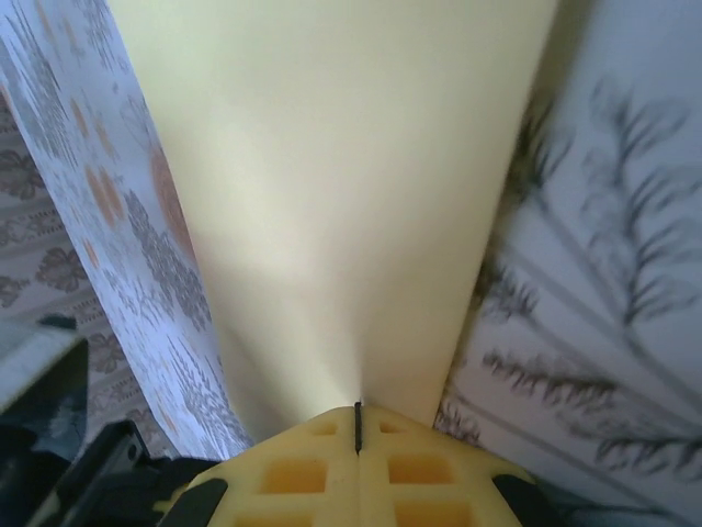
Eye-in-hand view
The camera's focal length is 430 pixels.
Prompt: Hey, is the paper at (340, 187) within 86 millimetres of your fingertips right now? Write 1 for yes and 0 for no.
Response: 1

